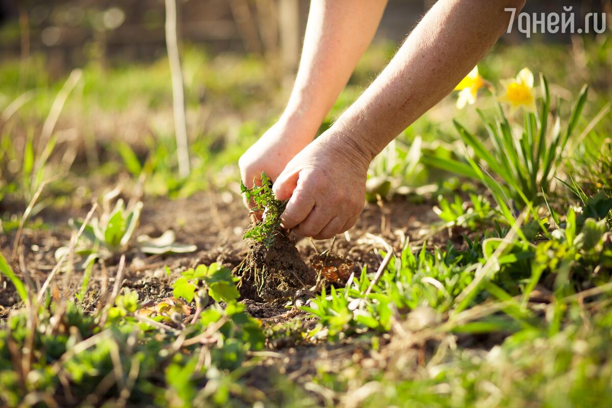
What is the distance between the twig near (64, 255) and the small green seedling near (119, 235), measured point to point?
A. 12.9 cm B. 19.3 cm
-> B
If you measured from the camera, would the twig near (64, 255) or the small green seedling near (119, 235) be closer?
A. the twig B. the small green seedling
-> A
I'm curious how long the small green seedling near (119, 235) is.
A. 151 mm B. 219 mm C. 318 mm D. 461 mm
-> A
